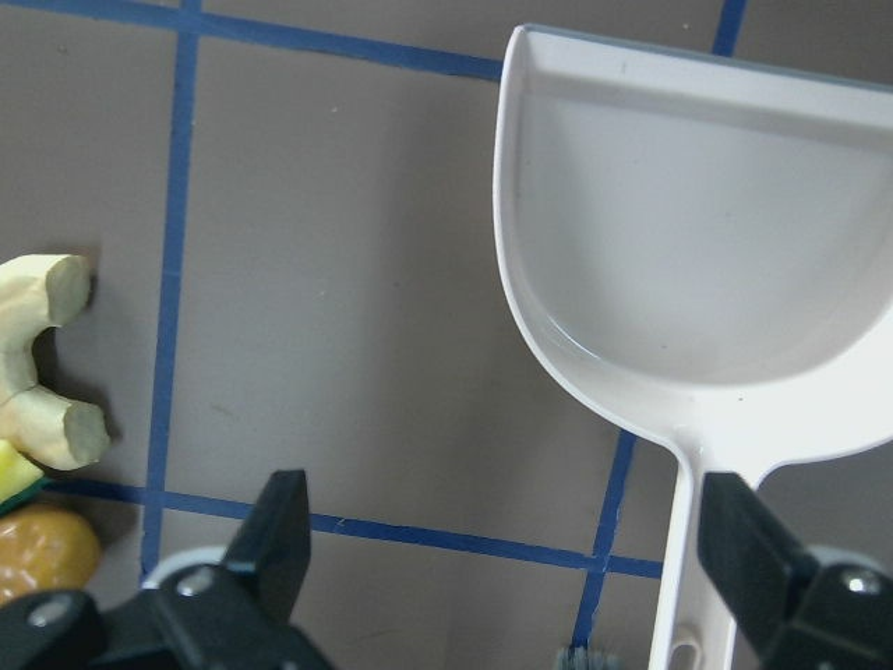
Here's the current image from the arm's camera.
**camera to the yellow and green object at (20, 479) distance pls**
29.4 centimetres

